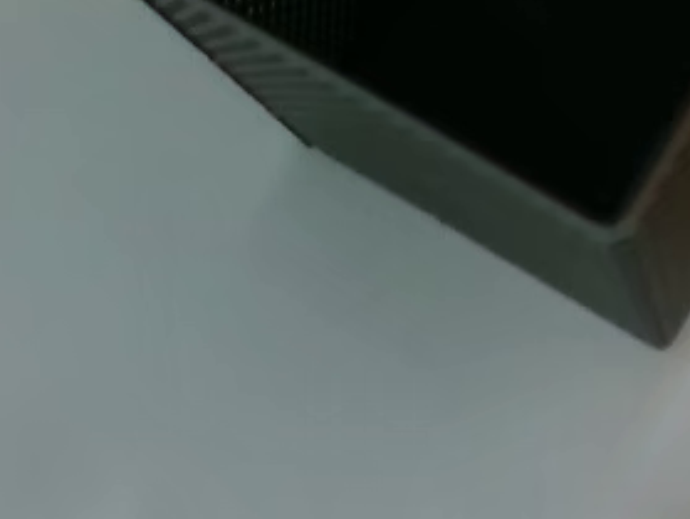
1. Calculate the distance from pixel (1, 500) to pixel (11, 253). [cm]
about 4.4 cm
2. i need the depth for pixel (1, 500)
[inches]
about 10.2 in
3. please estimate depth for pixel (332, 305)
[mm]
about 253 mm
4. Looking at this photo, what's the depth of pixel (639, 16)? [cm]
about 24.7 cm
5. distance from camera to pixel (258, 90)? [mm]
about 208 mm
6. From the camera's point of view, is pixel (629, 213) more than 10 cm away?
yes
